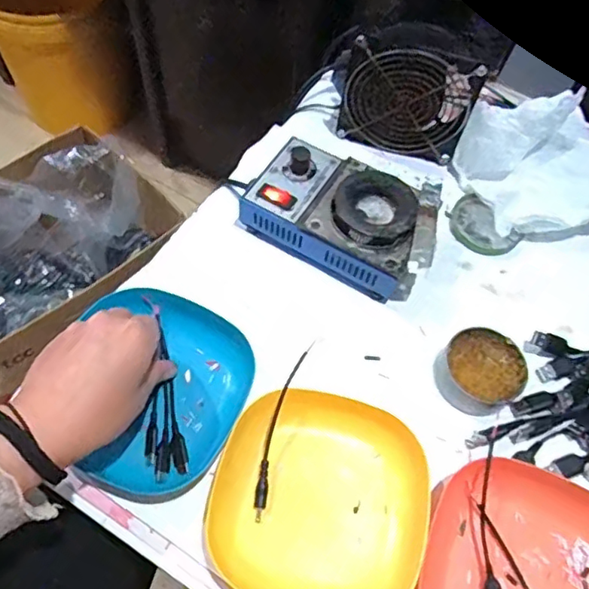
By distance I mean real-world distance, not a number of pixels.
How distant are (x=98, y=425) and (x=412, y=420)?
0.231 metres

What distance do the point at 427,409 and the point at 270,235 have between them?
19.1 cm

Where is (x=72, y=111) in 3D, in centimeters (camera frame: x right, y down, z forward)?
(-47.1, -38.9, 121.6)

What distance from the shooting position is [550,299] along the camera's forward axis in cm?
50.1

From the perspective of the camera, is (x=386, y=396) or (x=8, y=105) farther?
(x=8, y=105)

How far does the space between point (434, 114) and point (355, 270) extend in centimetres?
17.8

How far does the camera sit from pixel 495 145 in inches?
22.10

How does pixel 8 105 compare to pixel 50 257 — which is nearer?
pixel 50 257

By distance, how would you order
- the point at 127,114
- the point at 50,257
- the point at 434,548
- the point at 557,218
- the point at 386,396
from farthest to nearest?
the point at 127,114 → the point at 50,257 → the point at 557,218 → the point at 386,396 → the point at 434,548

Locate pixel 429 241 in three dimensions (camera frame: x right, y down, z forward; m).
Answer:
(0.111, -0.044, 0.470)

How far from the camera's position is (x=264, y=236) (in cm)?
49.5

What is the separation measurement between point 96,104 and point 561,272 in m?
1.030

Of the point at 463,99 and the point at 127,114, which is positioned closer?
the point at 463,99

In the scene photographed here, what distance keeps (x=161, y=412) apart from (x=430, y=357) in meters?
0.217

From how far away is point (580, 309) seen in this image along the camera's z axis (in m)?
0.499

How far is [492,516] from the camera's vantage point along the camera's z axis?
40.5 centimetres

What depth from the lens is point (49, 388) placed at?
0.333m

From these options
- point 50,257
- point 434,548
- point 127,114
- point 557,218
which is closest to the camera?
point 434,548

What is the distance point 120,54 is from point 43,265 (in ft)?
1.560

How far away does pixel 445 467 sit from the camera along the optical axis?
16.48 inches

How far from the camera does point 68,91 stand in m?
1.180

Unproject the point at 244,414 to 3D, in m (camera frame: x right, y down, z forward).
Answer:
(-0.035, 0.084, 0.400)

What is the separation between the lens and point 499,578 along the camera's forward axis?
383 mm
